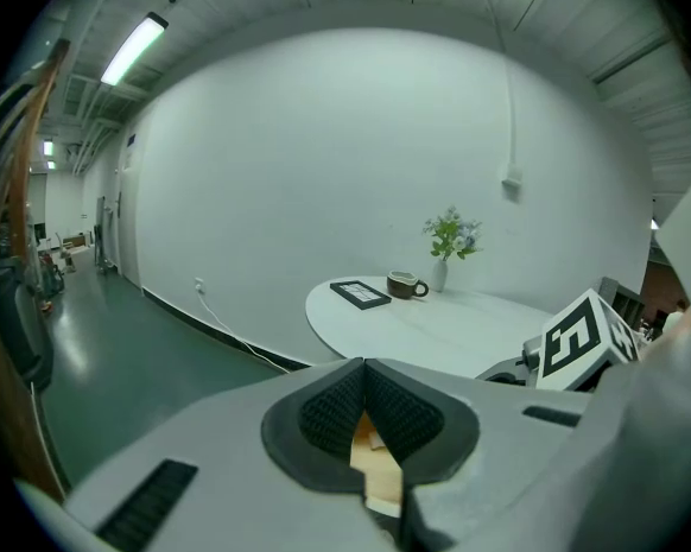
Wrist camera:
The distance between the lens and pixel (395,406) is 75 mm.
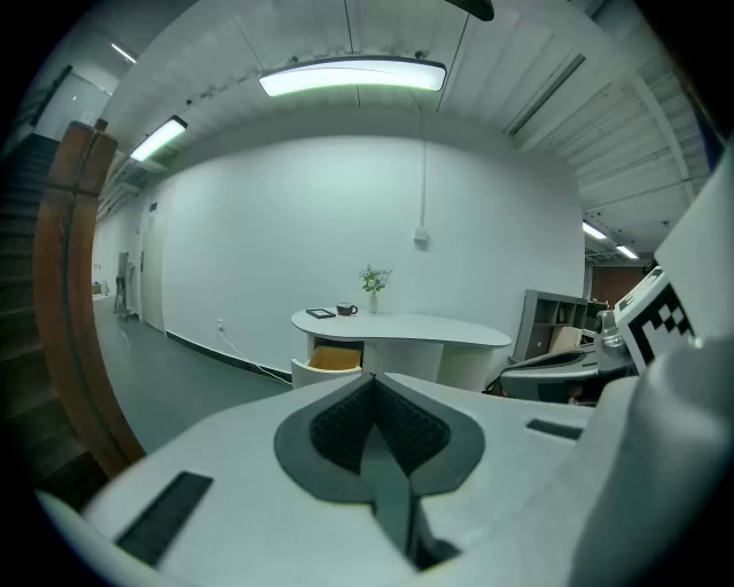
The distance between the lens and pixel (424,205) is 1191 mm.
